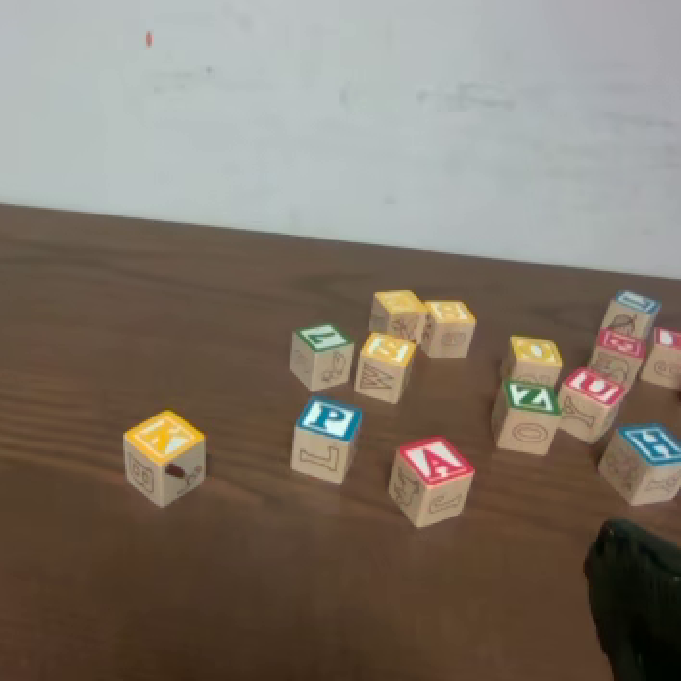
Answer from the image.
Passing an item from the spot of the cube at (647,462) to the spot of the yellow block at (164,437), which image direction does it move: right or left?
Left.

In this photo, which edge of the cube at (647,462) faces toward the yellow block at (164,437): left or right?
Left.

